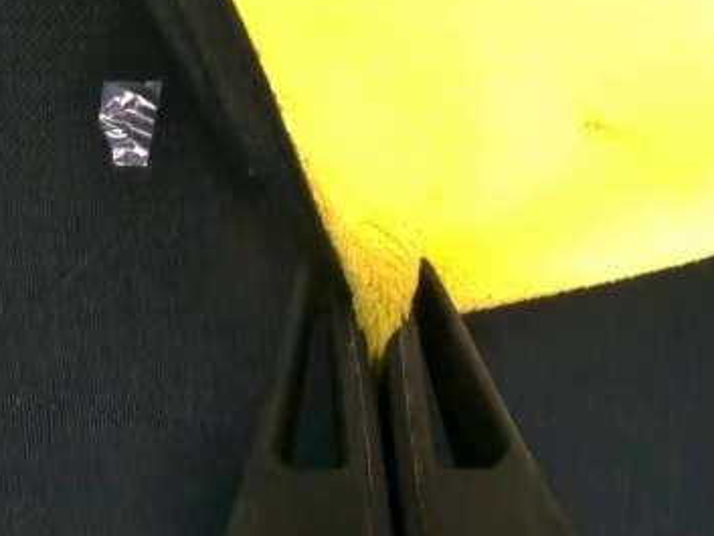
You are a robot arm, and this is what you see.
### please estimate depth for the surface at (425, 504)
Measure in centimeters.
The depth is 7.2 cm.

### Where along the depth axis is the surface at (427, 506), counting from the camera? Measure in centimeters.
Somewhere near 7.2 cm.

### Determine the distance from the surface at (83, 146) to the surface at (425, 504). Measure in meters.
Roughly 0.164 m.

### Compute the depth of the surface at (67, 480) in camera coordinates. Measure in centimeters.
Looks like 19.5 cm.

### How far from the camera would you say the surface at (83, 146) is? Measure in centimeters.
I'd say 19.3 cm.

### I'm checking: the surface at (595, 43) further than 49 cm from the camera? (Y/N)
N

